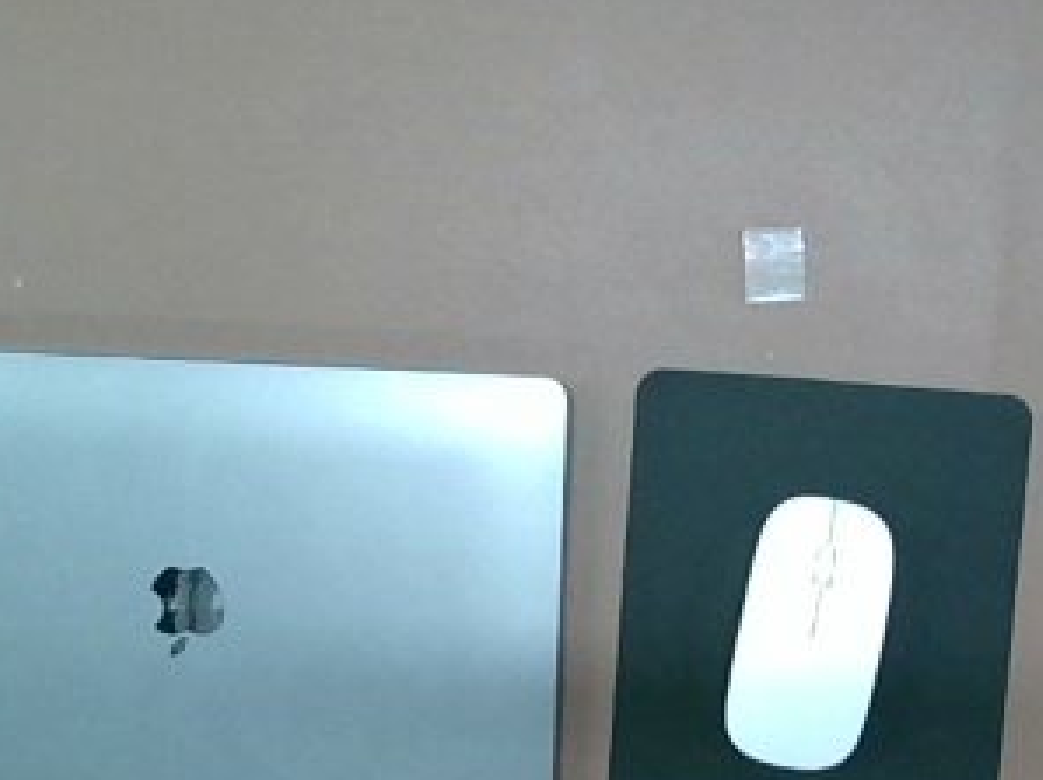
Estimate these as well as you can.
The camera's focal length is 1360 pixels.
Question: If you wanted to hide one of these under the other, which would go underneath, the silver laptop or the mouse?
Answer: the mouse

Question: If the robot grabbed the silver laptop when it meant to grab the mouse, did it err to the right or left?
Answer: left

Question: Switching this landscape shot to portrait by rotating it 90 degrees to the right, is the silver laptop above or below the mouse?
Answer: above

